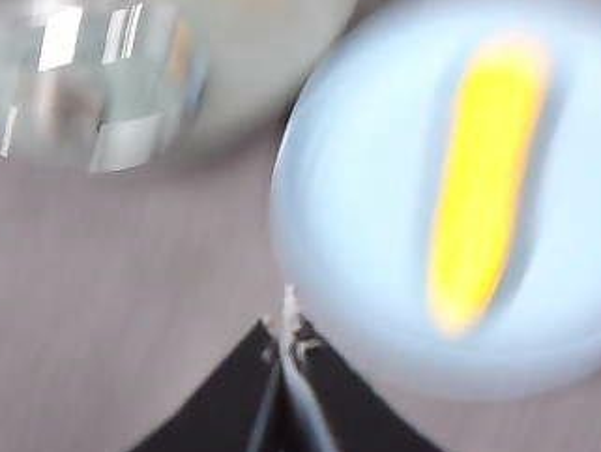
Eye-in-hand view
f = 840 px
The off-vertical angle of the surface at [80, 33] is 20 deg.
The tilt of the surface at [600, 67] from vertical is 48 deg.
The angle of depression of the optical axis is 59 deg.
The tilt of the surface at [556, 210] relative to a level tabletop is 1 deg.
